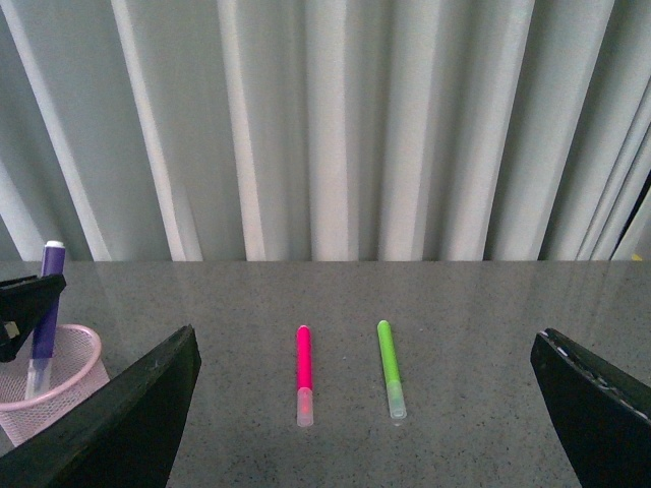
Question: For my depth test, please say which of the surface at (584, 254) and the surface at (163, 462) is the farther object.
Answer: surface at (584, 254)

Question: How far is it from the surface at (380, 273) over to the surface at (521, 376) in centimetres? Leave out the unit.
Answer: 25.0

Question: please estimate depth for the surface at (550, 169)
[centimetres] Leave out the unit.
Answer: 56.9

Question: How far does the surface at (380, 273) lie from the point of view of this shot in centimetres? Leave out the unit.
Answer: 62.8

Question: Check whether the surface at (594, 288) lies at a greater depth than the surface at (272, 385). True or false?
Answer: True

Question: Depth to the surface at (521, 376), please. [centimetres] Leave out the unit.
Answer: 43.9

